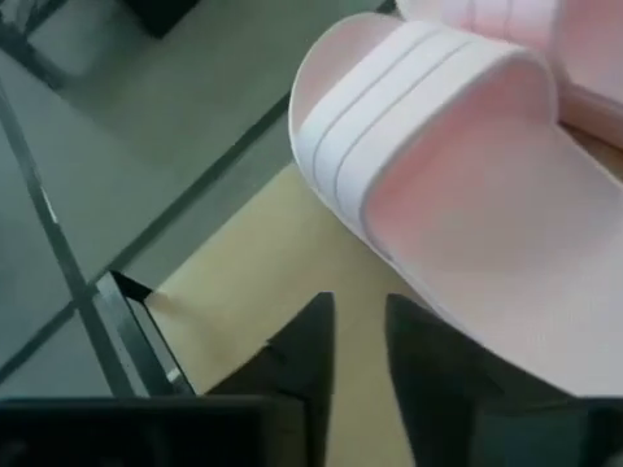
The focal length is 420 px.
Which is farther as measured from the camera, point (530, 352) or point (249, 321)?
point (249, 321)

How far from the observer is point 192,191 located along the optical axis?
145.6 cm

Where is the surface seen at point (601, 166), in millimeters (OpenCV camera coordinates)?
(134, -31, 189)

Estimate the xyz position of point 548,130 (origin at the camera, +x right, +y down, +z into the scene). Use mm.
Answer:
(118, -51, 205)

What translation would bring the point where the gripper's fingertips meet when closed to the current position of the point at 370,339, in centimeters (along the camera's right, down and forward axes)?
(1.6, 3.1, 9.3)

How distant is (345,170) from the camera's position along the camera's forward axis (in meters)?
0.179

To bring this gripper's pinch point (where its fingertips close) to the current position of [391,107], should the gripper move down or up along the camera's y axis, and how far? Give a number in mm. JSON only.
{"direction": "up", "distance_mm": 74}

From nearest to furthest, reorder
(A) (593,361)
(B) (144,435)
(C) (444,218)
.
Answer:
(B) (144,435), (A) (593,361), (C) (444,218)

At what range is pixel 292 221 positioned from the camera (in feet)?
0.828

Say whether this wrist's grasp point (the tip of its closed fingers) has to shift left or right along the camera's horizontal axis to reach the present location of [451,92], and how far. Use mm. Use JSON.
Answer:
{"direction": "right", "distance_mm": 44}

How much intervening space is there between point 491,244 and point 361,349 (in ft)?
0.256

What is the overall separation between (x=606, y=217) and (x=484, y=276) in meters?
0.057

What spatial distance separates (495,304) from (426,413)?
0.396 ft

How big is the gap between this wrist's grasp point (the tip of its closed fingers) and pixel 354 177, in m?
0.079

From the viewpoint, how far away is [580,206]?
182mm

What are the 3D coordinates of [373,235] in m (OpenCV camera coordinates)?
(0.027, 0.001, 0.186)

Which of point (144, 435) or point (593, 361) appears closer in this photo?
point (144, 435)

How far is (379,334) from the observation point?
0.202 meters

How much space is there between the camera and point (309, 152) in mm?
199

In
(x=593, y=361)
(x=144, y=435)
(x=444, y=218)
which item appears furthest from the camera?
(x=444, y=218)

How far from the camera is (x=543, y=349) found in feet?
0.535

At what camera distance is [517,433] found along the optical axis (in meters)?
0.045

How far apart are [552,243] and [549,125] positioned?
6.5cm

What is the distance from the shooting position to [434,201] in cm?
20.3

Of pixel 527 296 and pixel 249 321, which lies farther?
pixel 249 321

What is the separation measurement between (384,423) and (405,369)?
118 millimetres

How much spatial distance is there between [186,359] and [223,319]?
0.030 m
